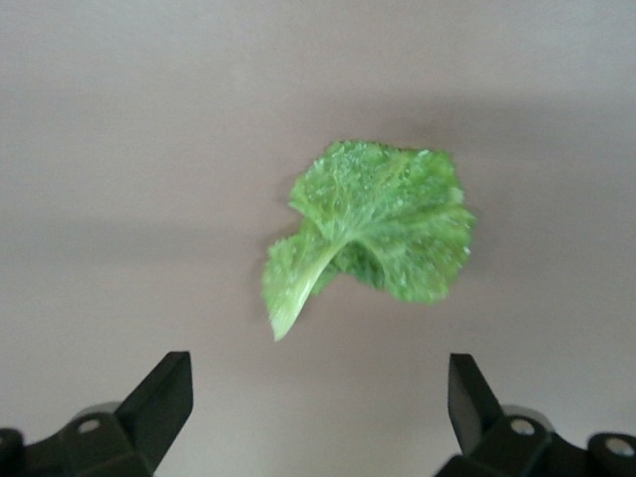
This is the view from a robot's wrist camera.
how far should the hand go to the side and up or down to be in front of the lettuce @ [387, 222]
Answer:
Right by 1.5 in; up by 1.7 in.
How far forward, along the gripper's axis, is the lettuce @ [387, 222] from the tips of the jaws?
Answer:
Roughly 5.8 in.
